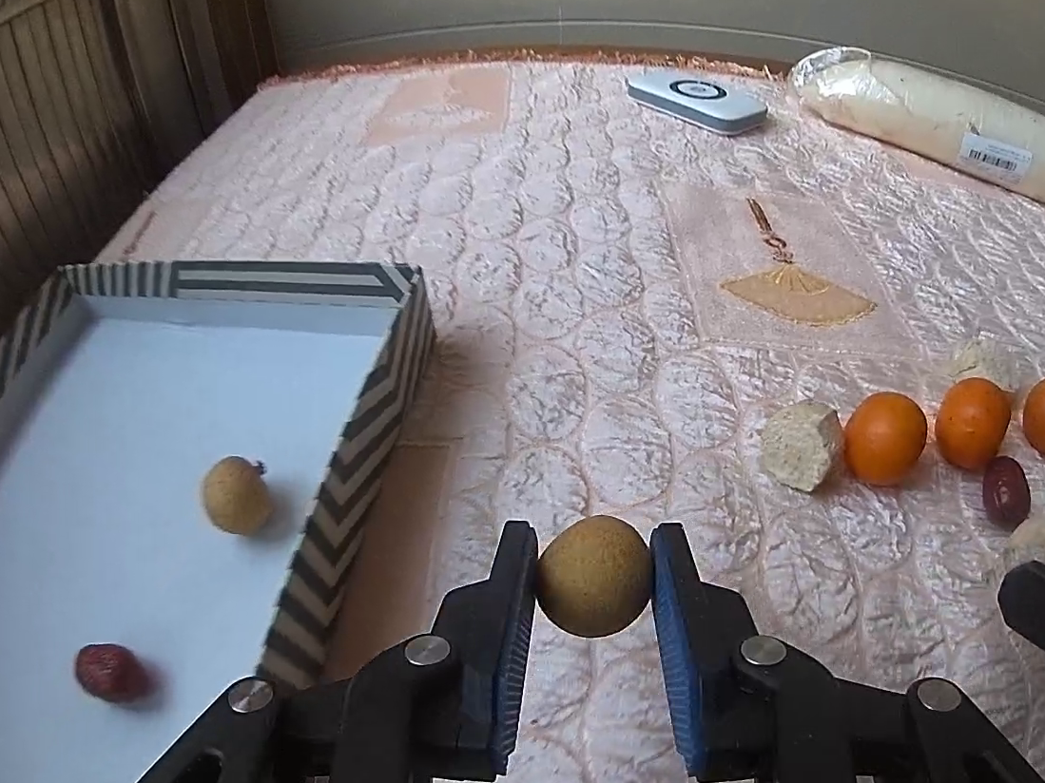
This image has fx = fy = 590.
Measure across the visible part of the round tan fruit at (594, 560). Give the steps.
True size ≈ 2.5 cm
Endpoints: (594, 515), (594, 638)
Apparent size = 638 − 515 = 123 px
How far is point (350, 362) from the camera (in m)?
0.216
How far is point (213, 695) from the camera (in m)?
0.131
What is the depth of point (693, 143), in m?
0.355
